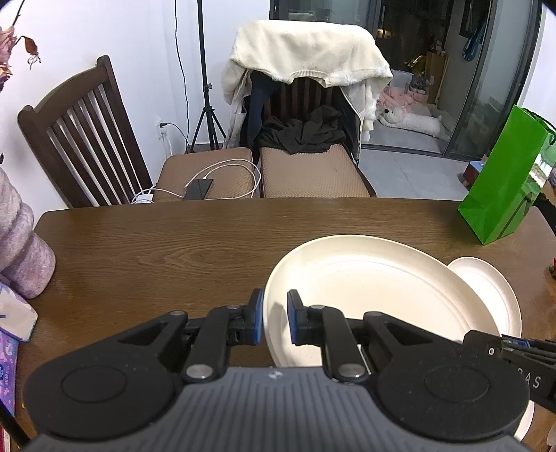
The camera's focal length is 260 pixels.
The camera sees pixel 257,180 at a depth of 94 cm.
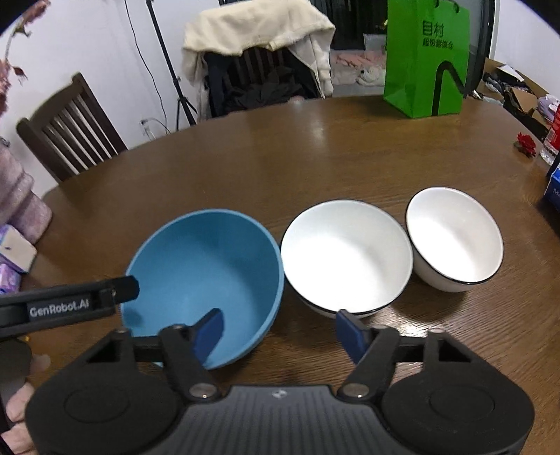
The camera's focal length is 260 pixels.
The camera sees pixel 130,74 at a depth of 106 cm.
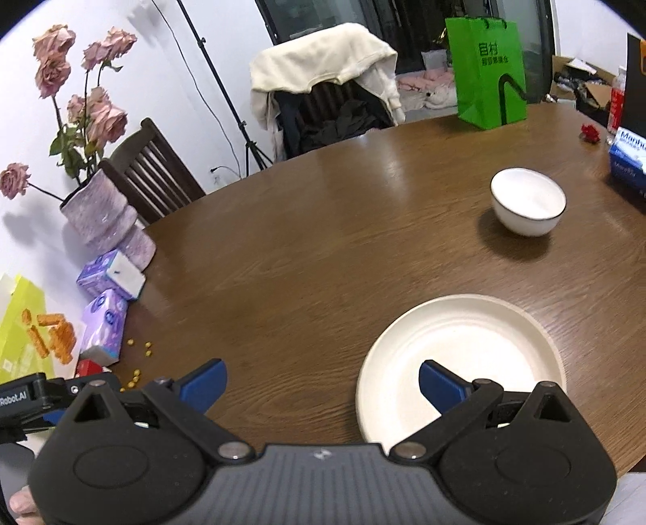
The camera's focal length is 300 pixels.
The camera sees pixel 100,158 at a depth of 40 cm.
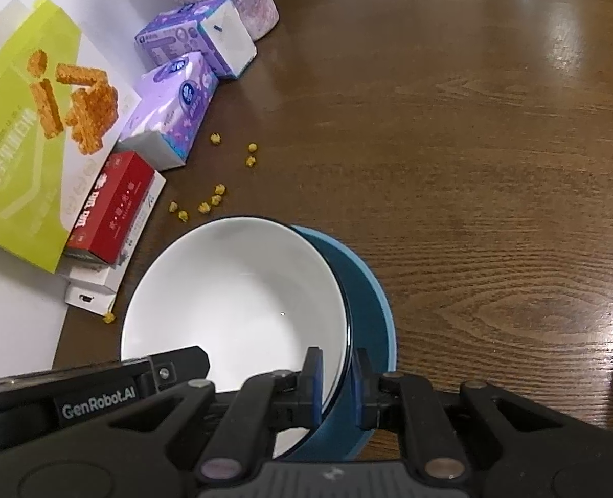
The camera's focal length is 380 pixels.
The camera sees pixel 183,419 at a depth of 7 cm.
